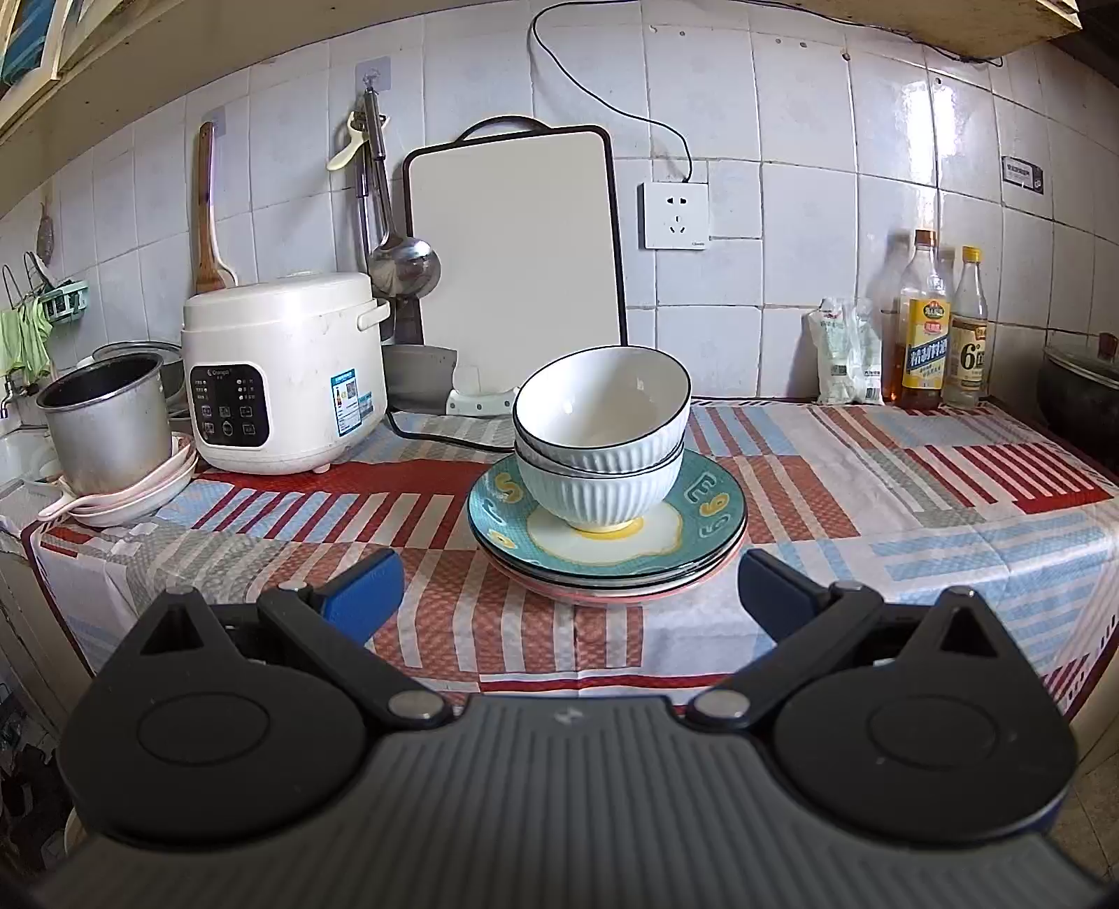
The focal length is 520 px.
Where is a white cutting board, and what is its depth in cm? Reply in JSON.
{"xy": [518, 216], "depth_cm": 63.1}
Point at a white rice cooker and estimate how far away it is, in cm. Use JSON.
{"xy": [285, 370], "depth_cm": 47.1}
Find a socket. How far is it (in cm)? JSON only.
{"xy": [678, 216], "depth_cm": 63.8}
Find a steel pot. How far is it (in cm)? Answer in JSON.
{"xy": [130, 440], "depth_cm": 41.8}
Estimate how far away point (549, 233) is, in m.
0.635
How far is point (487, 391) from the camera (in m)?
0.696
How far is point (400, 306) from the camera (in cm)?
67.6
